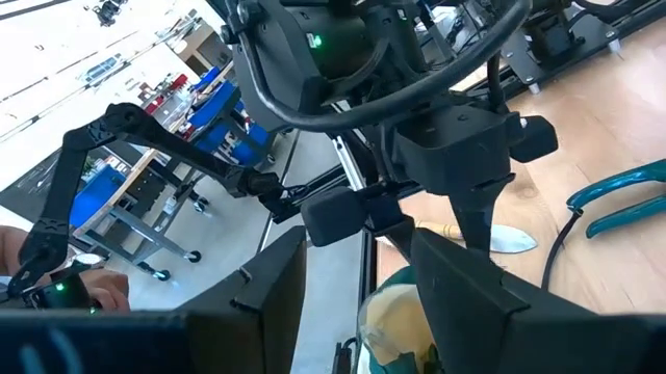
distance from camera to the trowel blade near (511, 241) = 0.382 metres
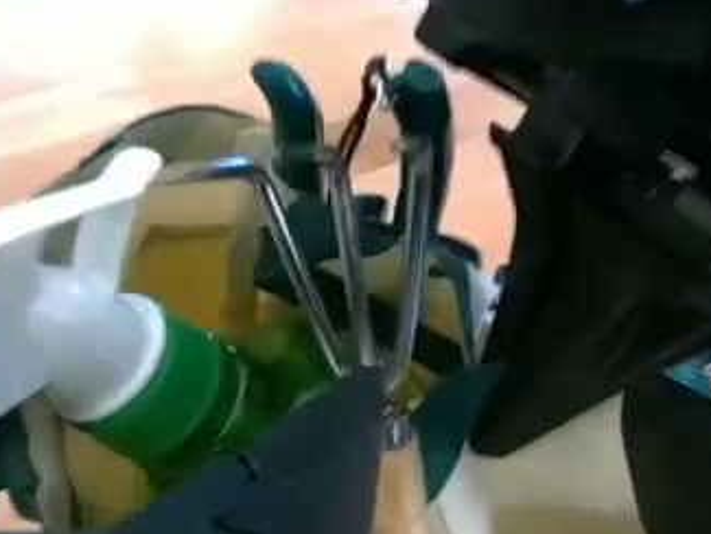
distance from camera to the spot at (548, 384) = 0.164 metres
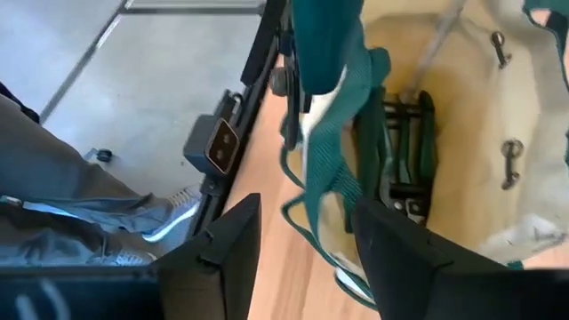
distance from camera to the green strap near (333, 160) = 0.130 metres
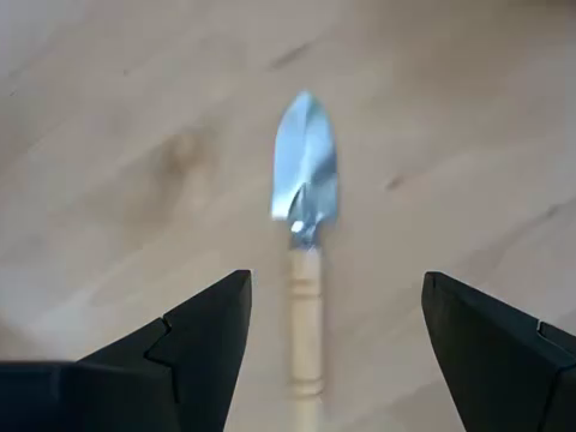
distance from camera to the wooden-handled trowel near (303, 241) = 0.200 metres
